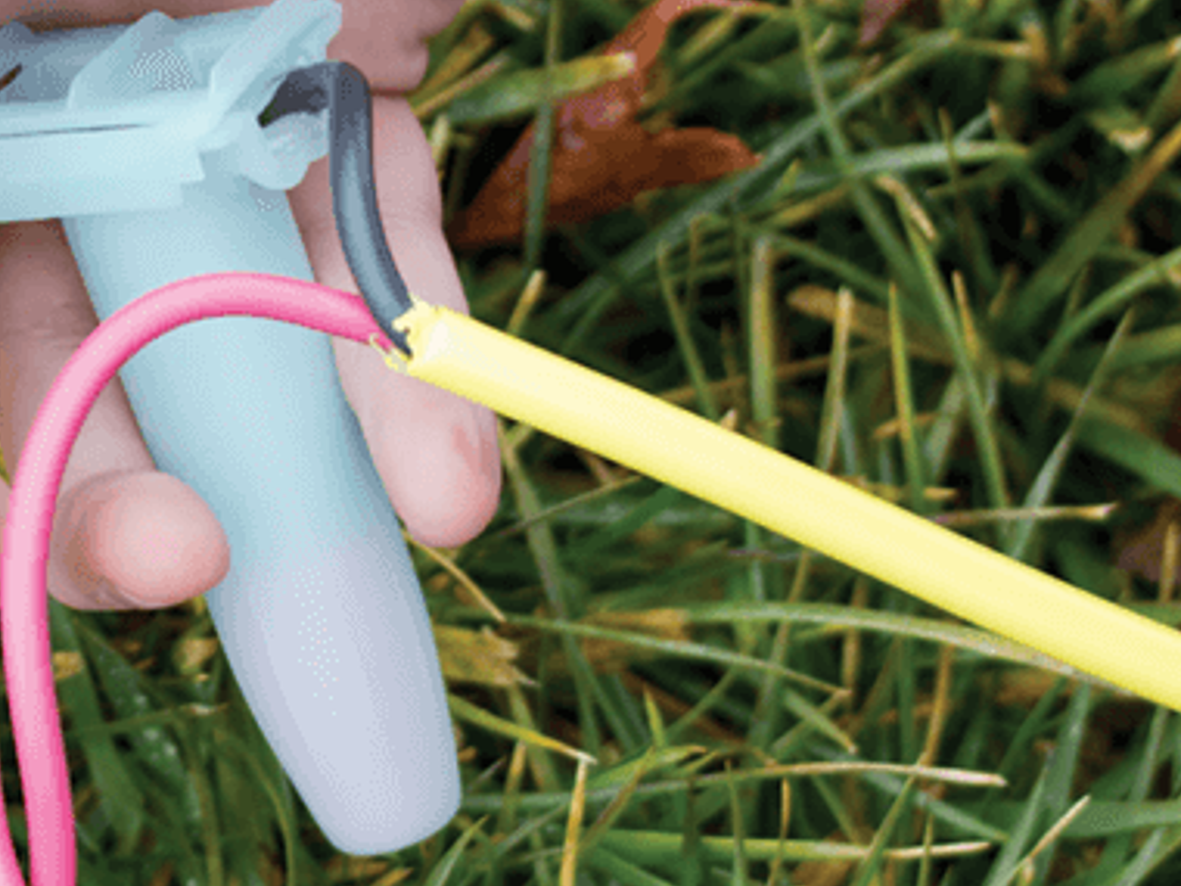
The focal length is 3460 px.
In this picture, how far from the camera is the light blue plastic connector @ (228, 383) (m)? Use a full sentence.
Relative to the camera, the light blue plastic connector @ (228, 383) sits at a depth of 0.348 meters.
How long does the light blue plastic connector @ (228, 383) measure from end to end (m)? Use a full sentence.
Tip to tip, the light blue plastic connector @ (228, 383) measures about 0.088 meters.
